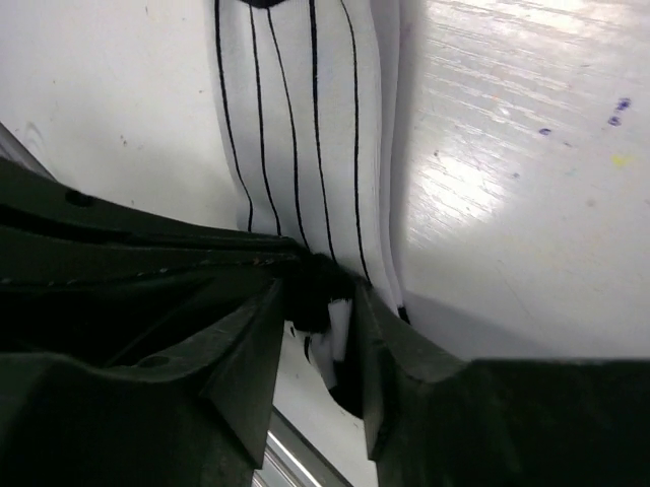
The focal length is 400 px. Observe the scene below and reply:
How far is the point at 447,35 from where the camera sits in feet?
0.370

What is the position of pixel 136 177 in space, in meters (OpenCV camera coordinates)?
(-0.127, -0.041, 0.255)

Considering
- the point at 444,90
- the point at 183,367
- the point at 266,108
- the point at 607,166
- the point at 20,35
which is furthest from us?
the point at 20,35

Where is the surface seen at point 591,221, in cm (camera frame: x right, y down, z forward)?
(6.6, -0.5, 10.0)

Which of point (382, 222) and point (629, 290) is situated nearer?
point (629, 290)

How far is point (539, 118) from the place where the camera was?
0.103 m

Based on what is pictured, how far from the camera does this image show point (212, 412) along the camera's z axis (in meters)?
0.071

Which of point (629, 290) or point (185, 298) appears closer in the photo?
point (629, 290)

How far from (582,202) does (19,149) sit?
508 mm

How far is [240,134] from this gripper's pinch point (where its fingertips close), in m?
0.078

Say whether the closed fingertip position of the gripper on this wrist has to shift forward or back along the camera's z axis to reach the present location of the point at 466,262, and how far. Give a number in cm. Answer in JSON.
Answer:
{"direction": "back", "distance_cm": 2.5}

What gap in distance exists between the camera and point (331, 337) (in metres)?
0.150

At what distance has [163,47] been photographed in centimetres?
20.5

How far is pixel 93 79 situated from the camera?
265 millimetres

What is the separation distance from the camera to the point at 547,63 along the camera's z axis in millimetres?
99

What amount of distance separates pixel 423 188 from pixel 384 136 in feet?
0.069

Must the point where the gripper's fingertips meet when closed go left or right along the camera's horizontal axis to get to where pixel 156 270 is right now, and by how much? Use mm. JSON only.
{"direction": "left", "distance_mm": 51}

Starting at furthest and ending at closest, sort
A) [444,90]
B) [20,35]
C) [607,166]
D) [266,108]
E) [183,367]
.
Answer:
[20,35] > [266,108] > [444,90] > [607,166] > [183,367]

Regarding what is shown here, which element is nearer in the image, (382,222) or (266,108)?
(382,222)

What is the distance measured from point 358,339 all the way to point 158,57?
0.592ft

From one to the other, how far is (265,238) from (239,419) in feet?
0.252

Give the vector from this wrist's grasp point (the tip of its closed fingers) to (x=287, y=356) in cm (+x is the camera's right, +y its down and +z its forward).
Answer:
(-1.7, 3.8, 4.5)

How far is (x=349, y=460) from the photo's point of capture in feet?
0.597

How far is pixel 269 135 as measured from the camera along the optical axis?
0.162m

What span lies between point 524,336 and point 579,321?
0.016 metres

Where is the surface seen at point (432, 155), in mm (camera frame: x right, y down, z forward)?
(31, -27, 124)

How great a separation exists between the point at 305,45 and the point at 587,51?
0.086 metres
